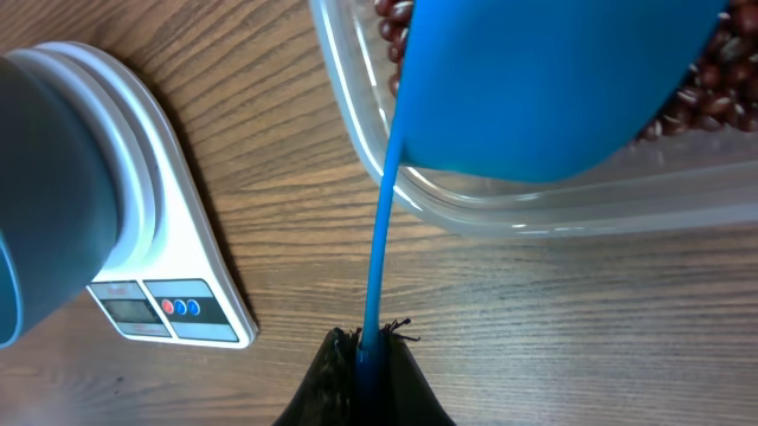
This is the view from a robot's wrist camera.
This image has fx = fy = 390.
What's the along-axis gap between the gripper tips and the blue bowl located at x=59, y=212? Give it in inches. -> 3.6 in.
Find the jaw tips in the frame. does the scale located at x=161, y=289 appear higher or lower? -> Higher.
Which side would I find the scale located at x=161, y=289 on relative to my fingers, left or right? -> Left.
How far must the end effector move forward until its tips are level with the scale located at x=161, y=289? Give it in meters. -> 0.151 m.
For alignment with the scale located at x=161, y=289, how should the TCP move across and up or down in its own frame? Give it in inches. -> 6.0 in left, then 3.6 in down.
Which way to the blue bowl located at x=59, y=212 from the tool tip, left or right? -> Left.
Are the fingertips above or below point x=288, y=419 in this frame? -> Above.
